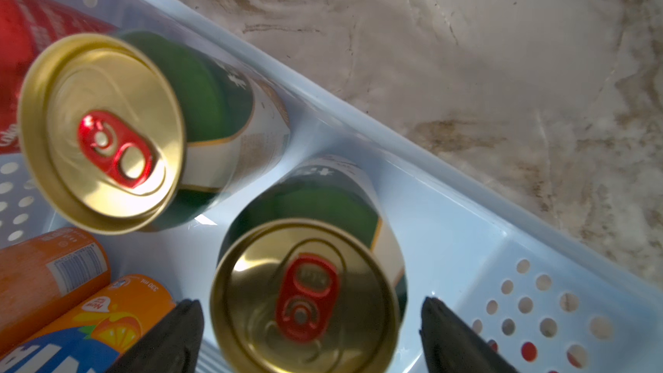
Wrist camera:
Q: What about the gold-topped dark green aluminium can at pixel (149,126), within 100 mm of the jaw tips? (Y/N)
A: Y.
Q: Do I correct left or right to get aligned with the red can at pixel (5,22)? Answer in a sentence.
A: Aligning the TCP with the red can at pixel (5,22) requires a shift to the left.
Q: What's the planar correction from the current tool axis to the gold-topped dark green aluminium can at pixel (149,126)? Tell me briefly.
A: You'd move 48 mm left and 63 mm up.
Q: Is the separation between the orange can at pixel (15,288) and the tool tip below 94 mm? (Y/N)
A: N.
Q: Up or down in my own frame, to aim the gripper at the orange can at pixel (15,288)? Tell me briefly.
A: Move the gripper down.
